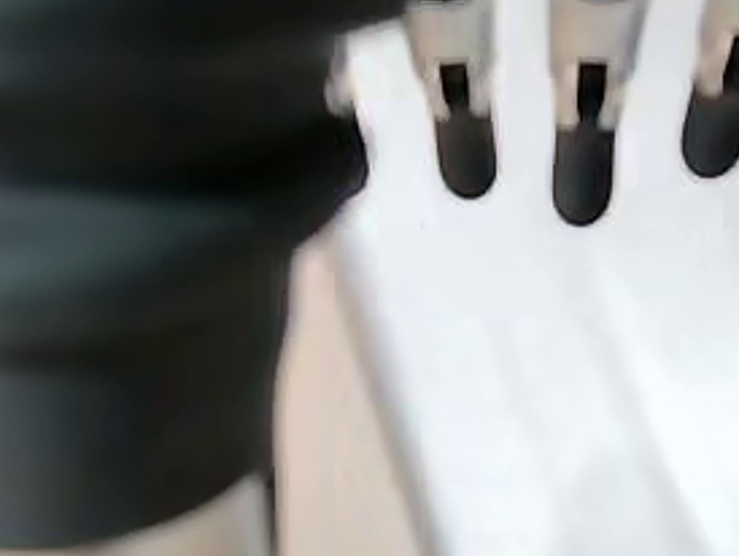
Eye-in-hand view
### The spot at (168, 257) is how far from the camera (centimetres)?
7.7

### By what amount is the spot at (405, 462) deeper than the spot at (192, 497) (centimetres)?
88.3

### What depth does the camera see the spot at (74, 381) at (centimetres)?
8.1

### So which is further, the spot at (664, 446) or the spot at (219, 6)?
spot at (664, 446)

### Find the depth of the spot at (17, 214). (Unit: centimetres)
7.3

